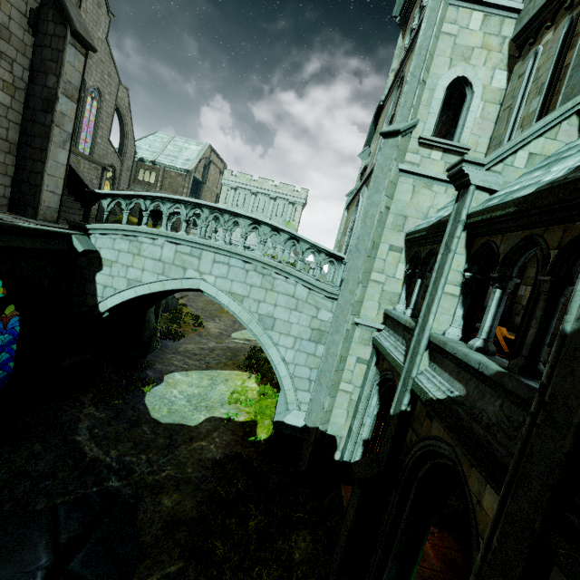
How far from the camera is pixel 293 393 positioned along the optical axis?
9711 mm

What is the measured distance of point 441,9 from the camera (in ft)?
26.3

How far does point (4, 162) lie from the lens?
9.18 metres

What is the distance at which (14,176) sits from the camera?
31.2ft

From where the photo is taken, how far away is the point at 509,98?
309 inches

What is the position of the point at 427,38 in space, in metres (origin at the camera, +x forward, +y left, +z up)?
(8.22, -3.89, 7.13)

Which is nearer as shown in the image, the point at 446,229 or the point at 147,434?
the point at 446,229

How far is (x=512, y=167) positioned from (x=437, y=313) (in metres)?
2.97

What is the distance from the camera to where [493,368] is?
147 inches

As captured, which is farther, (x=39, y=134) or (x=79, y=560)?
(x=39, y=134)

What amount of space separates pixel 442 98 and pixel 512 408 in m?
8.72

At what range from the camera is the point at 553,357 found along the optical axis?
281 cm

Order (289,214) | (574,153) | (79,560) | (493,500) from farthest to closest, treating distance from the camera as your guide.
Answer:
(289,214), (79,560), (574,153), (493,500)

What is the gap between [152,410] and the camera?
11.4 metres

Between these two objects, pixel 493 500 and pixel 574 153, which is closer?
pixel 493 500

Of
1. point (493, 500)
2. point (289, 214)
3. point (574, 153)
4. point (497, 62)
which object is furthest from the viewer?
point (289, 214)

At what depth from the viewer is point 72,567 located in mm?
6090

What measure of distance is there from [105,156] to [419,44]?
1427 inches

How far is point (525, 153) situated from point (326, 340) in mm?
6420

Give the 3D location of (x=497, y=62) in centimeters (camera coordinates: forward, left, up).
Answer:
(826, -592, 649)

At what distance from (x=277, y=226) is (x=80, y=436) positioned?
8.85 m

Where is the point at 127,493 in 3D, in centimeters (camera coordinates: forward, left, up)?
(799, 448, -561)

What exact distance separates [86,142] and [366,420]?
40.1 metres
